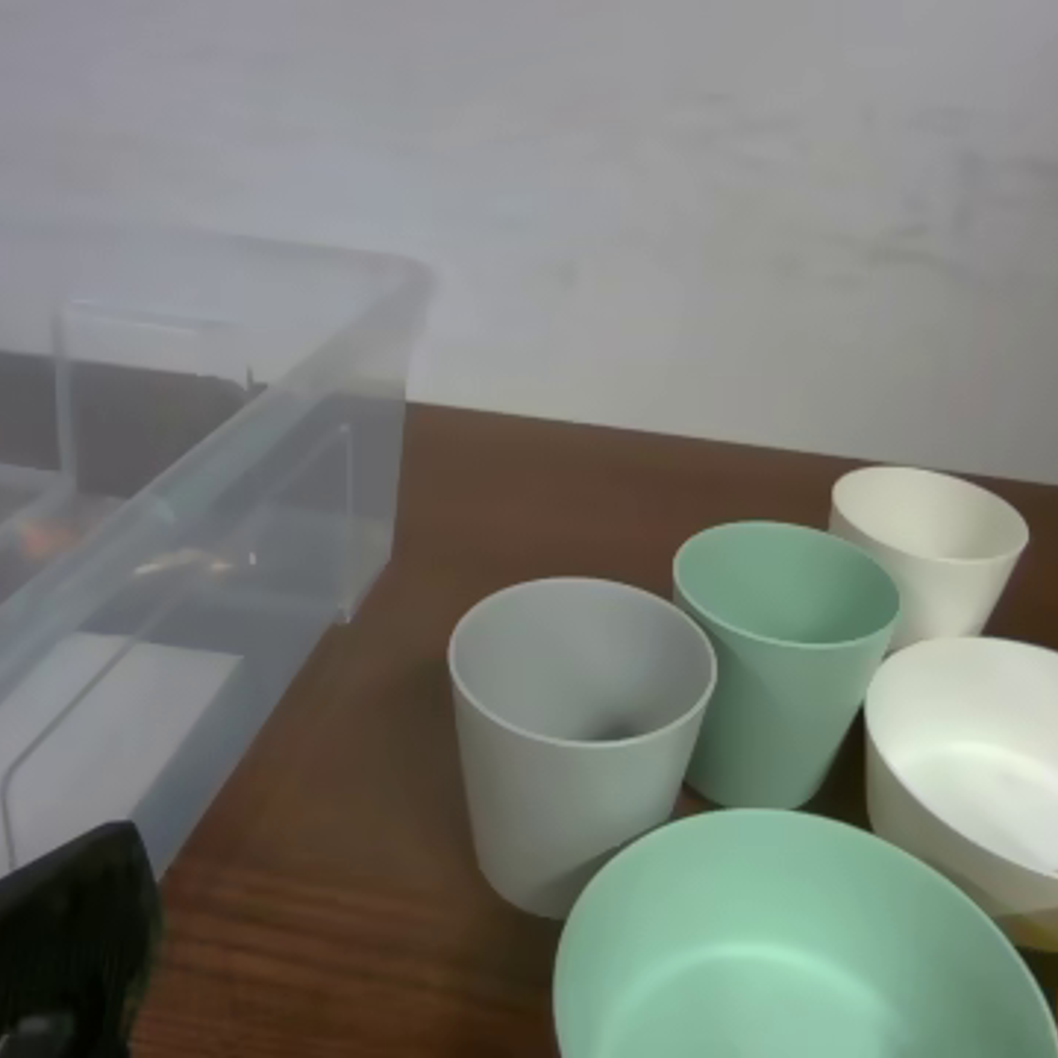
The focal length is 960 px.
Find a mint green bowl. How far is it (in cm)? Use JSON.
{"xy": [768, 938], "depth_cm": 27.8}
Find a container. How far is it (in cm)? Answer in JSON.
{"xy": [42, 427], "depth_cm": 47.6}
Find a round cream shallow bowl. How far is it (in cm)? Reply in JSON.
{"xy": [1021, 747], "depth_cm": 36.7}
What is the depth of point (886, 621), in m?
0.312
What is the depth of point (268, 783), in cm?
32.7
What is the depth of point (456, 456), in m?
0.570
